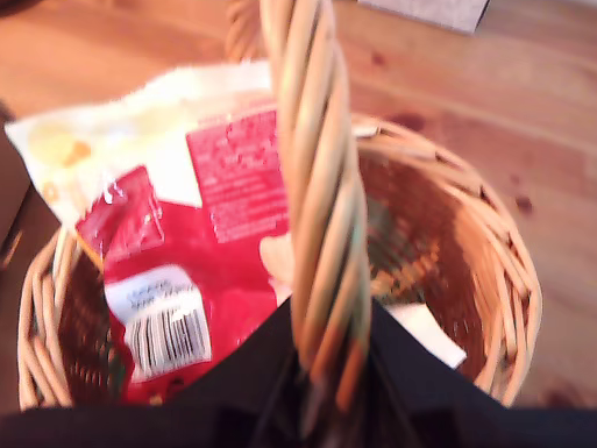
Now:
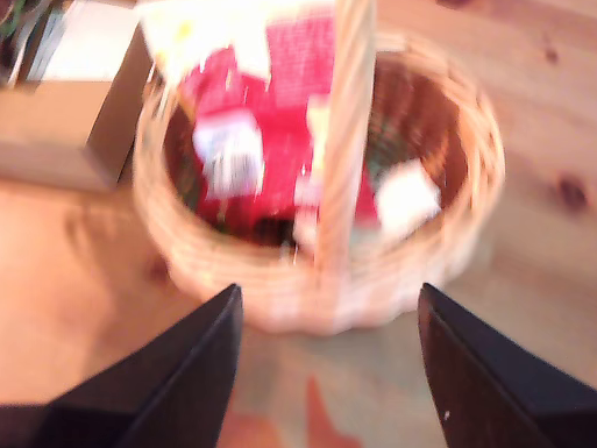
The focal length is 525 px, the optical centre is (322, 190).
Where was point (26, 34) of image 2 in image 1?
out of view
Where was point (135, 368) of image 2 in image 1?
on the gripper
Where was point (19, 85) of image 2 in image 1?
out of view
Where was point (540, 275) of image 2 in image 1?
out of view
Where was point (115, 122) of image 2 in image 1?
out of view
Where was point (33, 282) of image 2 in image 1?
out of view
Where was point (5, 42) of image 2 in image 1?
out of view
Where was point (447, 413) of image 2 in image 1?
on the gripper
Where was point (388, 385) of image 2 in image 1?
out of view
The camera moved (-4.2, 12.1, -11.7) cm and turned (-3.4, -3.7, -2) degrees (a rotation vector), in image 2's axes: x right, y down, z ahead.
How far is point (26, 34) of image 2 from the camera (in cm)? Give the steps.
Match in image 1: out of view, so can't triangulate
Depth by eye ≈ 48.0 cm
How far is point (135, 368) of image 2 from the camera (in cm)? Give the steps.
Match in image 1: it moves with the camera, so can't triangulate
Depth by eye ≈ 8.9 cm
